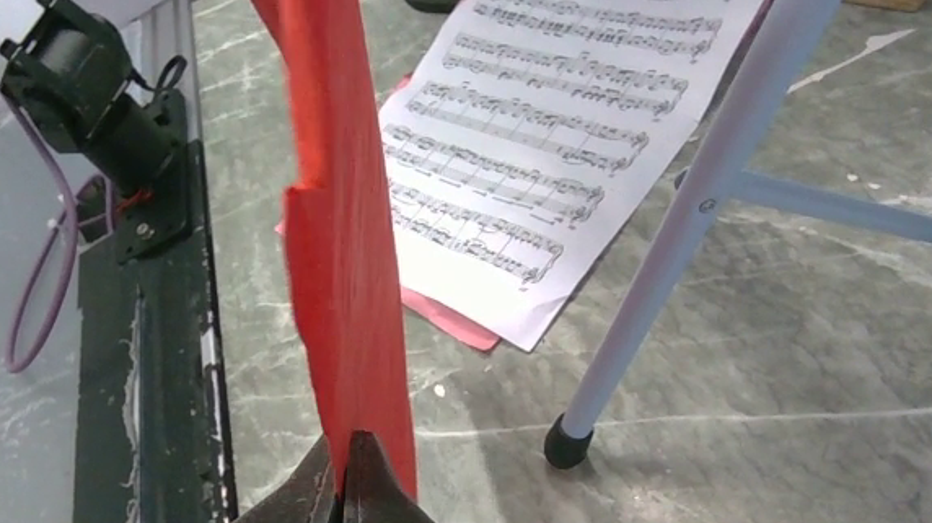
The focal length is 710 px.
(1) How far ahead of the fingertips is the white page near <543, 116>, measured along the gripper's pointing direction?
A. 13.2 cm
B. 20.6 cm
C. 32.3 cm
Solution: C
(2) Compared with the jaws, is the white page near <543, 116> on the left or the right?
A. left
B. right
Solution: B
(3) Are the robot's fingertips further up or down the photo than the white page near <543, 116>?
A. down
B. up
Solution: A
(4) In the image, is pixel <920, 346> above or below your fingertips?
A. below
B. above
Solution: B
